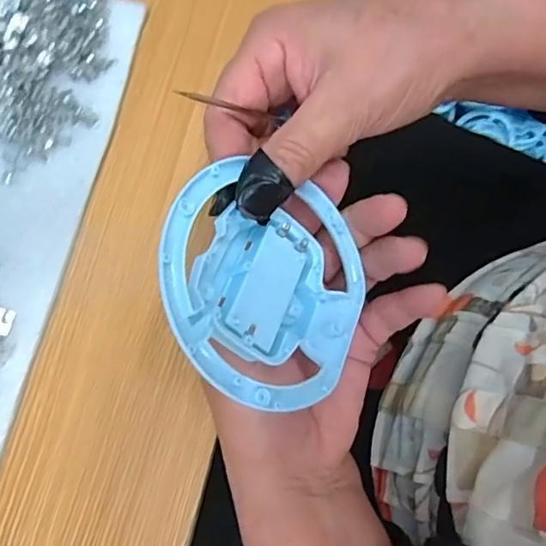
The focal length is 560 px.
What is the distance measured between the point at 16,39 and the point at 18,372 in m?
0.195

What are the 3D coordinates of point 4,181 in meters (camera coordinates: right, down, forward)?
(-0.158, -0.054, 0.330)

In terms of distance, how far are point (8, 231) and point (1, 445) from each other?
11.9cm

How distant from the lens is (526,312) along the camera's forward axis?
31.3 centimetres

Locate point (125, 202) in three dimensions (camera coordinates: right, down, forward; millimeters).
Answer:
(-88, -42, 335)

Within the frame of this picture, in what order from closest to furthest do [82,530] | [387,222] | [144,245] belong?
[387,222] < [82,530] < [144,245]

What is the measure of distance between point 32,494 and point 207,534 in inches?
6.46

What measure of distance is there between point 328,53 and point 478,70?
2.82 inches

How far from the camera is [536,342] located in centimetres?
29.5

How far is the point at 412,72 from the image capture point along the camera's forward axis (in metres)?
0.225

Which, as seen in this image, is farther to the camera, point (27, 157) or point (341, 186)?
point (27, 157)

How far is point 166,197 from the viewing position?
13.51 inches

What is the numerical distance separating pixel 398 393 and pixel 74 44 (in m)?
0.314

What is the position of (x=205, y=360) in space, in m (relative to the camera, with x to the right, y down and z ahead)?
(-0.025, 0.032, 0.205)

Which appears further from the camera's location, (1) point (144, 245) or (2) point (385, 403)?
(2) point (385, 403)

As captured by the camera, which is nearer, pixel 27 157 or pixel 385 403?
pixel 27 157

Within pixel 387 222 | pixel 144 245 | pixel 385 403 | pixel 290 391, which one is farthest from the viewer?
pixel 385 403

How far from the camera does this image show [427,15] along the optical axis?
0.228 metres

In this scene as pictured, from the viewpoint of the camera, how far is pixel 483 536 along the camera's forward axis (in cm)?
27.1

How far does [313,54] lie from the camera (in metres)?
0.227

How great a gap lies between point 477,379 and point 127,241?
21.3 cm

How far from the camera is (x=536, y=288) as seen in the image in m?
0.327

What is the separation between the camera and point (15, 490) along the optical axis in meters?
0.298
